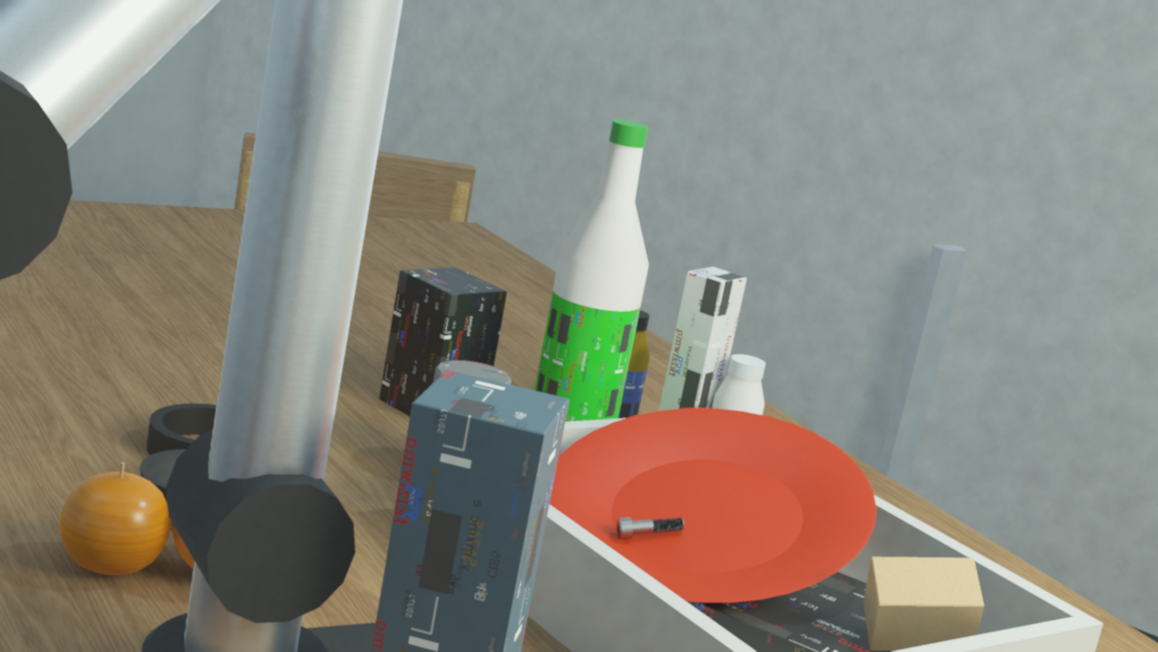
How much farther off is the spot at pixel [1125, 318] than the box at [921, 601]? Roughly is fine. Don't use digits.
two hundred sixty-five centimetres
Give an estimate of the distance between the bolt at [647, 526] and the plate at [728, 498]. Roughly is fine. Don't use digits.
eight centimetres
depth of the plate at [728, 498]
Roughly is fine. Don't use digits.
one hundred twenty-six centimetres
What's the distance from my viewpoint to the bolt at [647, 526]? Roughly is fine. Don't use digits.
one hundred twenty-two centimetres
